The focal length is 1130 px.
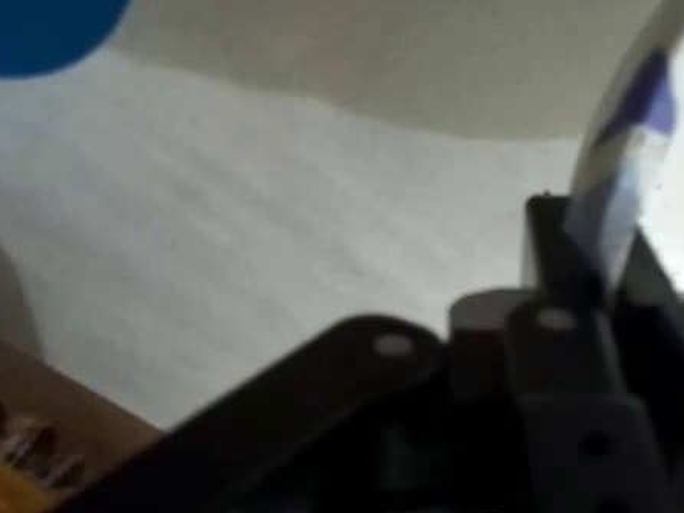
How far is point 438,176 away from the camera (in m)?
0.228

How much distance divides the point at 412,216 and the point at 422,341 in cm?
11.0

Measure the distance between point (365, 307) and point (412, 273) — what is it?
1.2 centimetres

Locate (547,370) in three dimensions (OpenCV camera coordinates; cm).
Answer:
(2.1, 1.2, 11.8)

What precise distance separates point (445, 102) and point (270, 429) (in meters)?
0.125

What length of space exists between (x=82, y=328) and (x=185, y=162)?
0.135 feet

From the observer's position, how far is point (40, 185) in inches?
8.35

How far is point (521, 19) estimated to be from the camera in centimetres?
21.6

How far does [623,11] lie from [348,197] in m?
0.066

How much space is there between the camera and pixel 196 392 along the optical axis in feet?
0.794

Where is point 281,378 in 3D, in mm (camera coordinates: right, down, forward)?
(-6, 12, 117)

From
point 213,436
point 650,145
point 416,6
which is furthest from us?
point 416,6

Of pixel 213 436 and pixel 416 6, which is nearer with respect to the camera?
pixel 213 436

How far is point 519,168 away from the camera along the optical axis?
0.760 ft

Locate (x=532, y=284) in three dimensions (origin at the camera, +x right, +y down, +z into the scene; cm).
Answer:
(2.4, 0.3, 14.5)

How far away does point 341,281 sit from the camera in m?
0.236

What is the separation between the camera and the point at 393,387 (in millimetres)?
115

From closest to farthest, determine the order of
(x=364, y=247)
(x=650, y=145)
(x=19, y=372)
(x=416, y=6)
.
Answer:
(x=650, y=145) → (x=19, y=372) → (x=416, y=6) → (x=364, y=247)

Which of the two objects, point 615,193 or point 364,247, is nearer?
point 615,193

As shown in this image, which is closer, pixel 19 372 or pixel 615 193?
pixel 615 193

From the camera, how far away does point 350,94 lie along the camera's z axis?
0.216 metres

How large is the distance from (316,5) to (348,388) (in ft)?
0.359

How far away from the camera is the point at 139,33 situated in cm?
20.1
